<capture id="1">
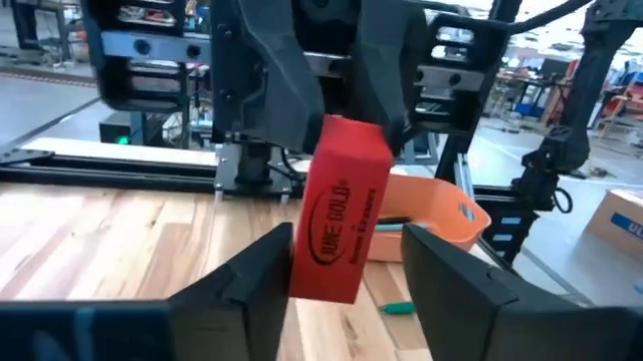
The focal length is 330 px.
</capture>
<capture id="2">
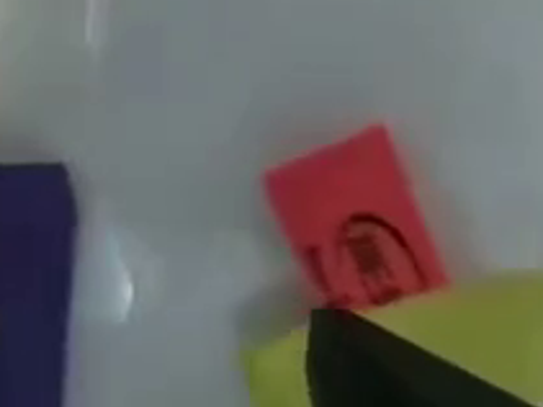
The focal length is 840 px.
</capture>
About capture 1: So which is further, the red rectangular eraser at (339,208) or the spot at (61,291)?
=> spot at (61,291)
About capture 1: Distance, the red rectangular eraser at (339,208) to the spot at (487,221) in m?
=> 0.404
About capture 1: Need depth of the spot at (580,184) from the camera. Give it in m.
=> 3.537
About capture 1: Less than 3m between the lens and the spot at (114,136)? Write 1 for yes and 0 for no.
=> 1
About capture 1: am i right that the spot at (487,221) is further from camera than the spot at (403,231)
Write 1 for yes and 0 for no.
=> 1
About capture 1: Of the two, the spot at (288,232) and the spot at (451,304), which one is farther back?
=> spot at (288,232)
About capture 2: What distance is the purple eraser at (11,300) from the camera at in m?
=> 0.132
